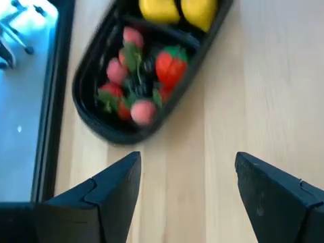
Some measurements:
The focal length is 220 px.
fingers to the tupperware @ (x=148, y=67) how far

0.198 m

